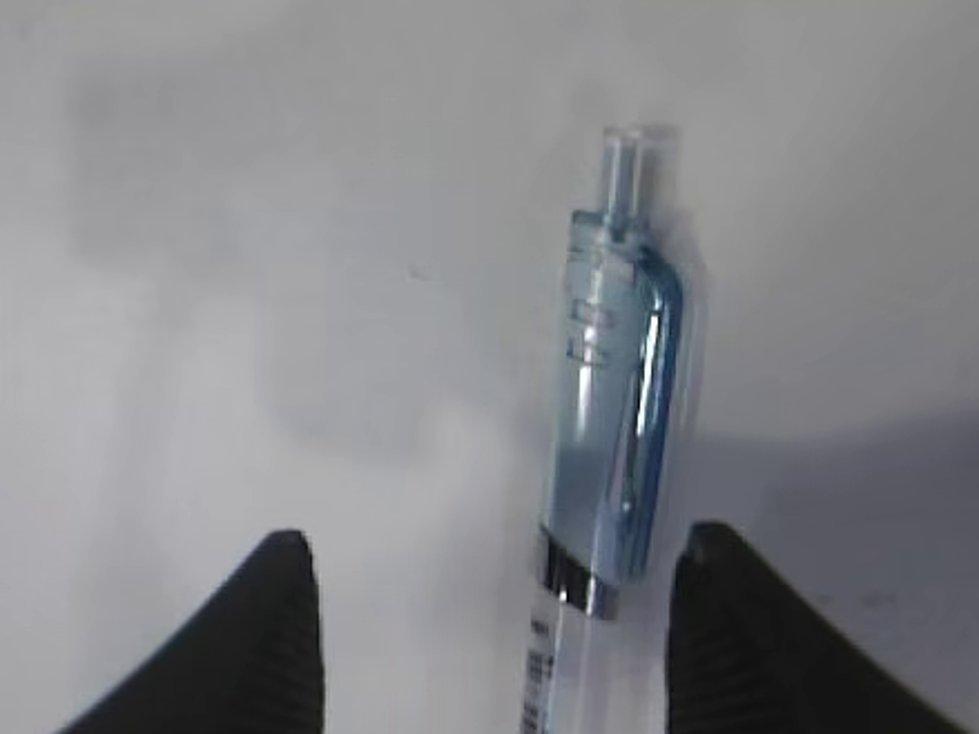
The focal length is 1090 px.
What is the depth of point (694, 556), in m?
0.109
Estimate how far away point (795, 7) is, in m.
0.144
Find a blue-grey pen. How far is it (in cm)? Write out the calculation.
Location: (621, 308)
Endpoints: (544, 514), (651, 525)
Size in the image = sqrt((651 - 544)**2 + (525 - 514)**2) = 108 px
True size ~ 1.4 cm
Depth = focal length * true size / size in the image = 1090 * 1.4 / 108 = 14.1 cm
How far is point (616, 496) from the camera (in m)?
0.143
